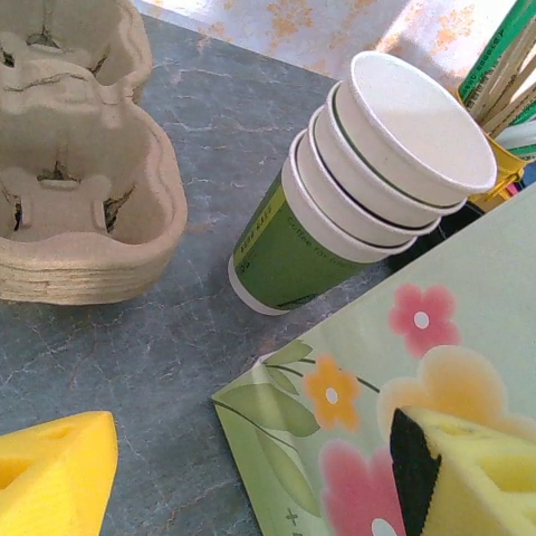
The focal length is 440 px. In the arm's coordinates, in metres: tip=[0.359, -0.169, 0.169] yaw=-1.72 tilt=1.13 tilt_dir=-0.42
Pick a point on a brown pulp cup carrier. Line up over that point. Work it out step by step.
Brown pulp cup carrier: at (61, 201)
Spot straight below the gripper: (95, 507)
Offset right in the picture ~ -0.052 m
Offset up in the picture ~ 0.140 m
Picture right, in the arm's axes = (cos(yaw), sin(yaw)) = (cos(-1.72), sin(-1.72)) = (-0.149, -0.989)
Picture up, in the arm's axes = (-sin(yaw), cos(yaw)) = (0.989, -0.149)
Move = offset right * picture right + offset up * picture up = -0.052 * (-0.149, -0.989) + 0.140 * (0.989, -0.149) = (0.146, 0.031) m
Goal = tip + move = (0.359, -0.169) + (0.146, 0.031) = (0.505, -0.138) m
Distance to move = sqrt(0.146**2 + 0.031**2) = 0.149 m
Lined up before moving (within 0.02 m)? 0.149 >= 0.02, so no
